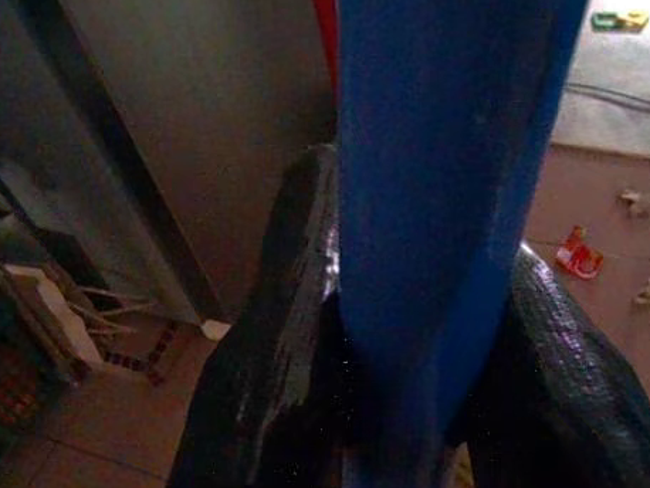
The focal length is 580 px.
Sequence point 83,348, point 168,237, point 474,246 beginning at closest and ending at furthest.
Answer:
point 474,246, point 168,237, point 83,348

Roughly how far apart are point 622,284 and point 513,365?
3.369 feet

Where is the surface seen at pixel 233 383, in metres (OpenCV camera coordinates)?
(-0.009, 0.014, 0.058)

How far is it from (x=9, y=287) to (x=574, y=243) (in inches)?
36.14

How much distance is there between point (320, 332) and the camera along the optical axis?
0.062 meters

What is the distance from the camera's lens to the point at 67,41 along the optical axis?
1.853ft

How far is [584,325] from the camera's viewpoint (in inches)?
2.52

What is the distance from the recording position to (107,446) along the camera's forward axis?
932 millimetres

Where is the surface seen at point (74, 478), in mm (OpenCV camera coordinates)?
(-377, 353, 908)

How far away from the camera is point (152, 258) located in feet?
2.752

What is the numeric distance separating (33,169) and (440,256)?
0.815 m

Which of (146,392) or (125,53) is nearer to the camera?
(125,53)

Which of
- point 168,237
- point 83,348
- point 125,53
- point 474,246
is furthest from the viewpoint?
point 83,348

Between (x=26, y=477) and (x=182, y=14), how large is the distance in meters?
0.729

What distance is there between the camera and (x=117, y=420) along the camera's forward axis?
95.7 cm

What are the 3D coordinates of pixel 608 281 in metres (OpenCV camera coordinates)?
(0.489, 0.065, 0.970)

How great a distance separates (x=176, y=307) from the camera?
93.3 centimetres

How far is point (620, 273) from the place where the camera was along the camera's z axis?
0.978m

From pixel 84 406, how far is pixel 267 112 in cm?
56.9

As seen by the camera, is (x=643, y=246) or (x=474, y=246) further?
(x=643, y=246)

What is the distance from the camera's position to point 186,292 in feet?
2.898

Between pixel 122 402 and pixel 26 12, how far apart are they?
0.644 meters

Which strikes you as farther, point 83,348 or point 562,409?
point 83,348
